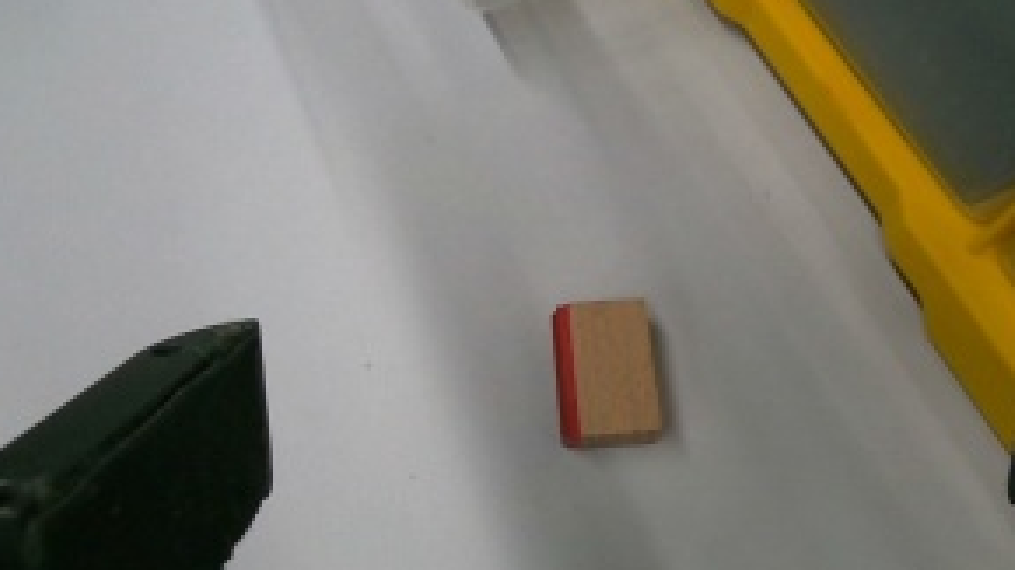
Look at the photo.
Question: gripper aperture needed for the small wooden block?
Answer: 1 in.

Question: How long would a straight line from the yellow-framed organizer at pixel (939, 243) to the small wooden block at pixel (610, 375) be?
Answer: 4 in.

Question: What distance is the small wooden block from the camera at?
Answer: 8 in.

